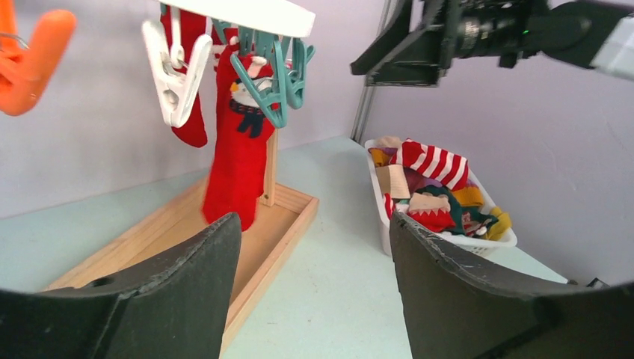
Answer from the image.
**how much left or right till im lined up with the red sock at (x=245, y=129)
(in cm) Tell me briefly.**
Around 8.9 cm left.

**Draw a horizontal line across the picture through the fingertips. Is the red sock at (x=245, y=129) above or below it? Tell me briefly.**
The red sock at (x=245, y=129) appears above the fingertips in the picture.

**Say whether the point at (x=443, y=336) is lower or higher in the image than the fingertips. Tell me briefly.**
The point at (x=443, y=336) is lower in the image.

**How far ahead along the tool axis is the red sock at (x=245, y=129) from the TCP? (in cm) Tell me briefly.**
The red sock at (x=245, y=129) is 22.4 cm ahead.

